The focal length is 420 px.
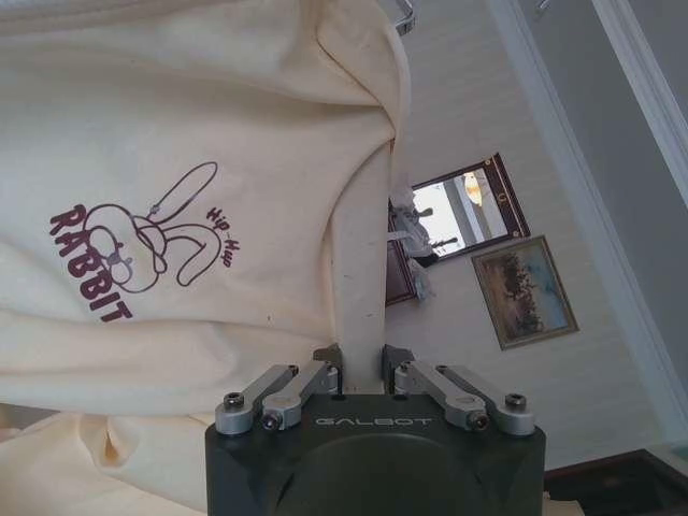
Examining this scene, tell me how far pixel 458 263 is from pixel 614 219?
123.2 cm

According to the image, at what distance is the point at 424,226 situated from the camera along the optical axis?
3.479 metres

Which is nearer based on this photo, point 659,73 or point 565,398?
point 659,73

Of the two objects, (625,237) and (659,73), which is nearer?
(659,73)

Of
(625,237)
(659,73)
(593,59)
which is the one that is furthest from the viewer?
(625,237)

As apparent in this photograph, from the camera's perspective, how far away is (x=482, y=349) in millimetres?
3467

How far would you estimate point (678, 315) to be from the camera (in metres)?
2.845

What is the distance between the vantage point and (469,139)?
12.074 feet

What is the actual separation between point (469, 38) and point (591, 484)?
3.806 metres

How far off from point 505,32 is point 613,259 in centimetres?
218.2

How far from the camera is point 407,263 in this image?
3188 millimetres

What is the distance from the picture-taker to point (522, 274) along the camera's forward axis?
3.451 meters

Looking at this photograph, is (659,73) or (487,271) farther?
(487,271)

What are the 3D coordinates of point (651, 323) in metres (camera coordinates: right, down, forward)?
(2.407, 0.476, 3.197)

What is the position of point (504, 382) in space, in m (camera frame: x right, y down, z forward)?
(1.328, 0.969, 3.349)

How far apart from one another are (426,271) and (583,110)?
172.4 cm

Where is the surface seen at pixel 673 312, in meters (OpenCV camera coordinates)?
(2.327, 0.355, 2.892)

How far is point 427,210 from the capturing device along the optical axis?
11.937ft

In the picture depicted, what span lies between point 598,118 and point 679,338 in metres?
1.656

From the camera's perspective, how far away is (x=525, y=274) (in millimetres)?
3447

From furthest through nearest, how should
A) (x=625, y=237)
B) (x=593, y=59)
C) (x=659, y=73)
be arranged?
(x=625, y=237), (x=593, y=59), (x=659, y=73)

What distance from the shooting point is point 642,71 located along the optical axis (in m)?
2.499

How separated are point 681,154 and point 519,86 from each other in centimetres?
158.2
